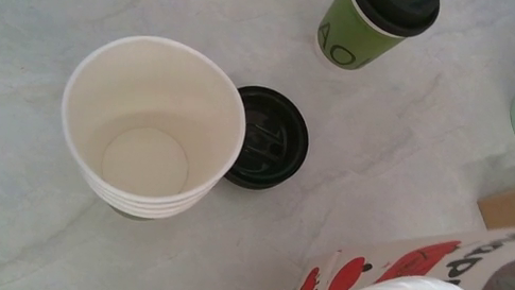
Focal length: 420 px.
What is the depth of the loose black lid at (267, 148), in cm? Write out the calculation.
Physical span ≈ 8.9 cm
Edges: (261, 190), (277, 92)
Span in pixels = √((277 − 261)² + (190 − 92)²) = 99 px
Depth = focal length × physical span / span in pixels = 420 × 8.9 / 99 = 37.8 cm
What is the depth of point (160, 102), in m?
0.266
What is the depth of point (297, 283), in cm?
37.3
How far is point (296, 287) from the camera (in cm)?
37.0
